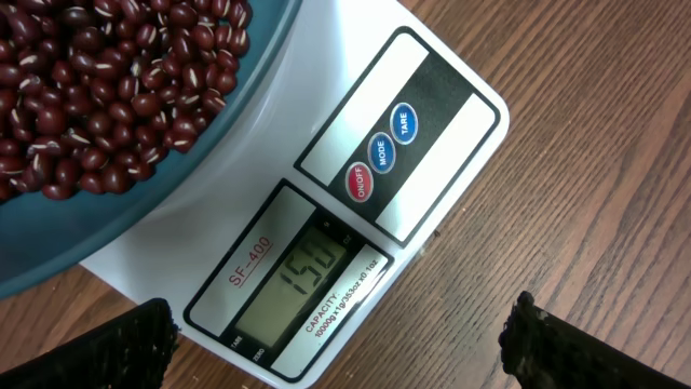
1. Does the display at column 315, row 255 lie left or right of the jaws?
Pretty sure it's left.
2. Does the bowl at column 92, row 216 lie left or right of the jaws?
Pretty sure it's left.
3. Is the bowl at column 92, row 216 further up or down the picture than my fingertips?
The bowl at column 92, row 216 is further up in the picture.
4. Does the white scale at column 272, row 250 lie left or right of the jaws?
Pretty sure it's left.
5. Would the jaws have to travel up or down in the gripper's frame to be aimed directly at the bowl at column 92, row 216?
The gripper should go up.
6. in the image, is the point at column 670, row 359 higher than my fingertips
No.
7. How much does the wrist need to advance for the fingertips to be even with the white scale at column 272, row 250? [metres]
0.042 metres more.
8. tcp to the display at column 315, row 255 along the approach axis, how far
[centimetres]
That'd be 4.4 centimetres.
